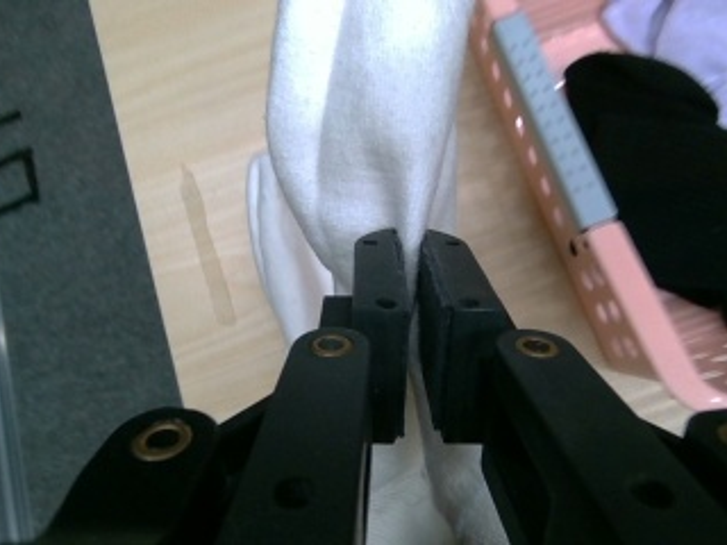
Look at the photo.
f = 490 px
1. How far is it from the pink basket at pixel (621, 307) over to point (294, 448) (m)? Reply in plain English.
The segment joining the pink basket at pixel (621, 307) and point (294, 448) has a length of 0.127 m.
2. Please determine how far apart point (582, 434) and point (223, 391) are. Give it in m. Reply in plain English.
Between point (582, 434) and point (223, 391), the distance is 0.213 m.
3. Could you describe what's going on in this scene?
A black two-fingered gripper is pinching a piece of white fabric above a light wood-grain surface. To the right is a pink basket with a grey section on its rim, holding black and lavender items that look like cloth. A dark grey surface runs along the left side.
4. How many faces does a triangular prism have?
A triangular prism has five faces: two triangles and three quadrilaterals.
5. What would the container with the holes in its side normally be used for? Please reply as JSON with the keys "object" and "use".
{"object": "basket", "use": "holding and organizing small household items"}
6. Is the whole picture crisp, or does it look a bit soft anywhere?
It looks somewhat soft and slightly blurry overall, with no really crisp fine detail.
